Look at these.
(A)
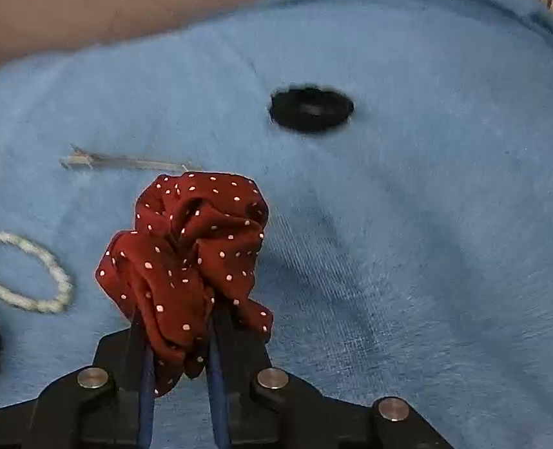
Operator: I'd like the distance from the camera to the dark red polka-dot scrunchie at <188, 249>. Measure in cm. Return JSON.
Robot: {"value_cm": 11.2}
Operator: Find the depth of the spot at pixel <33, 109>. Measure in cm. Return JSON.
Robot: {"value_cm": 25.4}
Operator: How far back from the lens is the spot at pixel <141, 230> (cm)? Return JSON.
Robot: {"value_cm": 11.6}
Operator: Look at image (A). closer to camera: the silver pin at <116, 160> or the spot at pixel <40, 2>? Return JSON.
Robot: {"value": "silver pin at <116, 160>"}
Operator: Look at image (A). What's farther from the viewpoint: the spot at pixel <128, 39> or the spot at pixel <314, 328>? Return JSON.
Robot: {"value": "spot at pixel <128, 39>"}
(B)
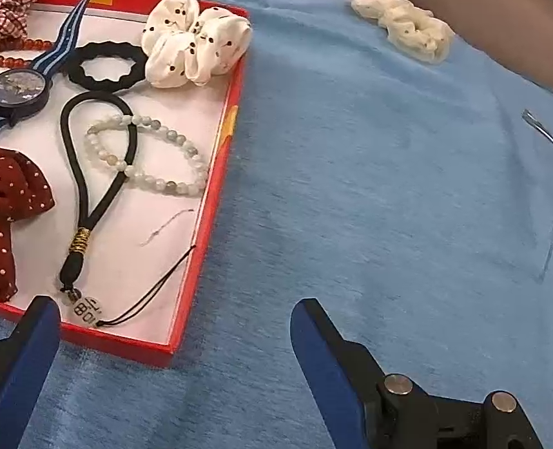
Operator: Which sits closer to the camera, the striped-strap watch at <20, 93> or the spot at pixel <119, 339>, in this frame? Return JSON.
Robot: {"value": "spot at pixel <119, 339>"}
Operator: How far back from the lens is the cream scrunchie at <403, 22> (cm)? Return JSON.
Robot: {"value_cm": 38.3}
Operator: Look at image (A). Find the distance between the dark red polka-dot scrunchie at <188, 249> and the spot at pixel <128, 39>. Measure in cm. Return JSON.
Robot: {"value_cm": 33.2}
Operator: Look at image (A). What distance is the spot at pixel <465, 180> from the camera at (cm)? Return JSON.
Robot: {"value_cm": 20.3}
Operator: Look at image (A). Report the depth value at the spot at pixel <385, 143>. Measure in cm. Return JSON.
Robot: {"value_cm": 21.8}
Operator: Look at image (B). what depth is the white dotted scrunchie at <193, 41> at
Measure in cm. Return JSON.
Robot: {"value_cm": 21.3}
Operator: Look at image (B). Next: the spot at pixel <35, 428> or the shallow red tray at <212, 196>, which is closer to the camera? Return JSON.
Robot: {"value": "spot at pixel <35, 428>"}
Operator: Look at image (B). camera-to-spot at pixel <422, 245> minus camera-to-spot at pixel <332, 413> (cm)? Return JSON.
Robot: {"value_cm": 15.1}
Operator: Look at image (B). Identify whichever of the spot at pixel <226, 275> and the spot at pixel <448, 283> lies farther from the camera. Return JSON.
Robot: {"value": "spot at pixel <448, 283>"}
